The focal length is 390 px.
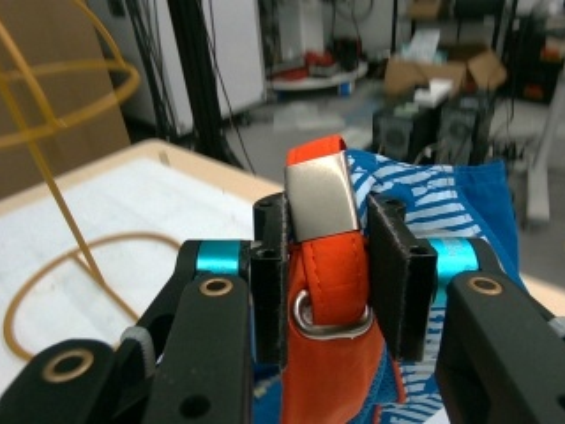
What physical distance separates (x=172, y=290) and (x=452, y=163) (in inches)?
65.80

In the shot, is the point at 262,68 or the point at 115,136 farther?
the point at 262,68

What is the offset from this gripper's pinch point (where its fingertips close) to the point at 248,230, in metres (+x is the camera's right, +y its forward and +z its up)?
(-0.046, 0.294, -0.013)

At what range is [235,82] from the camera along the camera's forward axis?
2.33 metres

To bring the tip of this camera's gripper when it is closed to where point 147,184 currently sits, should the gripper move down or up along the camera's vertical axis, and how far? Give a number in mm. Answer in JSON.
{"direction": "up", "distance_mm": 43}

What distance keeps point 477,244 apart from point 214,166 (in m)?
0.53

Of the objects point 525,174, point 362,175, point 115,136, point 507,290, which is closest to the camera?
point 507,290

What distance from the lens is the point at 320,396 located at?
0.324 ft

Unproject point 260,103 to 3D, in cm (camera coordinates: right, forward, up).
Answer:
(-14.4, 253.9, 71.9)

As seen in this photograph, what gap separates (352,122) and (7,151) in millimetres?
1756

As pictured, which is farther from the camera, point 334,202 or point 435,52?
point 435,52

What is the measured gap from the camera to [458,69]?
210.4 cm

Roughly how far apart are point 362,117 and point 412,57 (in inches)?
19.62

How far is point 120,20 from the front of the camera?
199.5 centimetres

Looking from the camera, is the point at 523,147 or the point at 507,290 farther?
the point at 523,147

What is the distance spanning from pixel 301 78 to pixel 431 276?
285.8 cm

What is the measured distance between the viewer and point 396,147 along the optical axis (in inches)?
57.88

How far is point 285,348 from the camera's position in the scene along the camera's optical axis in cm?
8.6

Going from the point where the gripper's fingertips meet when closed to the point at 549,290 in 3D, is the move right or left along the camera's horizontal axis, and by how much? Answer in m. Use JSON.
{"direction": "right", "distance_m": 0.221}

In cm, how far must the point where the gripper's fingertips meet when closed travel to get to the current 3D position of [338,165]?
2.1

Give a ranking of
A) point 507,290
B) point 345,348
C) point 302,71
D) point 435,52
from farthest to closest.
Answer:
1. point 302,71
2. point 435,52
3. point 345,348
4. point 507,290

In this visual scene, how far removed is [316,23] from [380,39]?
532 mm

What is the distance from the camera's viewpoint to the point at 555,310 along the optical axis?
1.007 feet

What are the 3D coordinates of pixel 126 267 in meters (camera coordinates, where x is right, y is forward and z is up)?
(-0.152, 0.374, -0.054)

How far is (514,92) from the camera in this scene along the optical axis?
237.8 centimetres

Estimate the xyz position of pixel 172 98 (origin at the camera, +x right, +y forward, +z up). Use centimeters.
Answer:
(-57.1, 199.2, 59.1)

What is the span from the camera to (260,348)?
0.274ft
